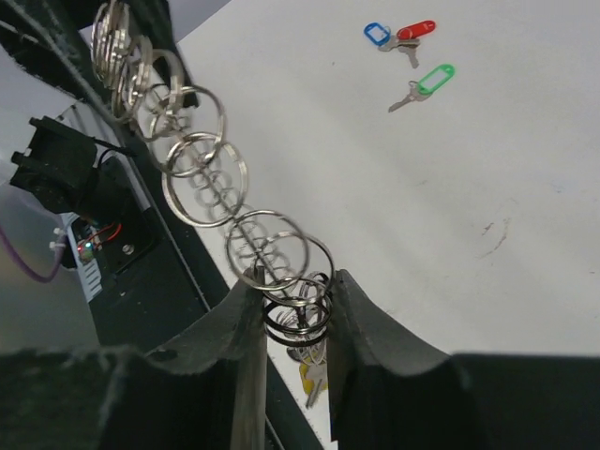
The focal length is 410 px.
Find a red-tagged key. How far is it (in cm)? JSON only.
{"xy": [420, 28], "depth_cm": 50.2}
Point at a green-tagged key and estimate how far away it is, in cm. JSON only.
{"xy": [426, 86], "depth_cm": 46.0}
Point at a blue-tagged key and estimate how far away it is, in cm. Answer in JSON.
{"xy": [378, 33], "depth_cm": 52.8}
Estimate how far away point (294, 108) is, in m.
0.523
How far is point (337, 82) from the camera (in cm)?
51.8
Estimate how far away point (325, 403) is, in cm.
34.8
